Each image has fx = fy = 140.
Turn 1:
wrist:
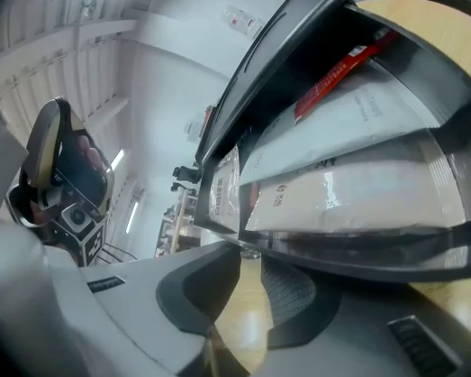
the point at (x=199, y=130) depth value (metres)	3.41
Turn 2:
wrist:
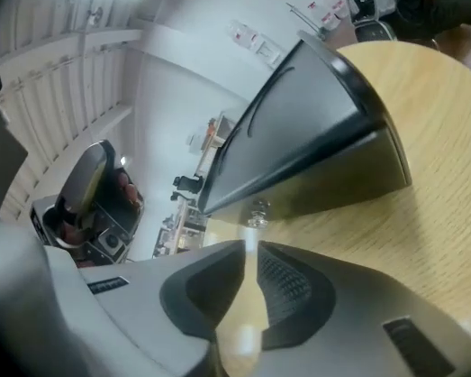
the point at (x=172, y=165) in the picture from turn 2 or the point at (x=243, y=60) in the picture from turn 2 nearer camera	point at (x=243, y=60) in the picture from turn 2
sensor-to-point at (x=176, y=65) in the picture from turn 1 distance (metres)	3.06
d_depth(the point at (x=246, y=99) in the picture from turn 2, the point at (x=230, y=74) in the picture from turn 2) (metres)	0.83
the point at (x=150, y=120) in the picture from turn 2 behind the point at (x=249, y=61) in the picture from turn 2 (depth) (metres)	1.70
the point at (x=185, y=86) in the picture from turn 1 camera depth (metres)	3.68
